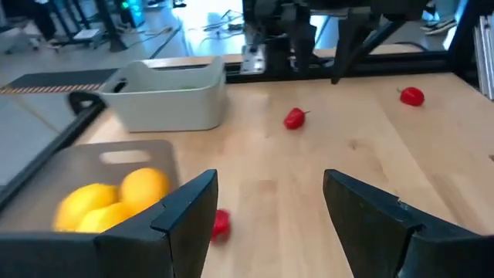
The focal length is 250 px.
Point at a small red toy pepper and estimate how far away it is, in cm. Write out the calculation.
Position in the image: (220, 235)
Opposite edges: (219, 243), (225, 210)
Size in the image = √((225 - 219)² + (243 - 210)²) = 34 px
Actual size ≈ 3.7 cm
Depth = focal length · actual size / size in the image = 250 · 3.7 / 34 = 27.2 cm
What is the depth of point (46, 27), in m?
3.862
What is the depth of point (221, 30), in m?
3.619
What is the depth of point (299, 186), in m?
0.320
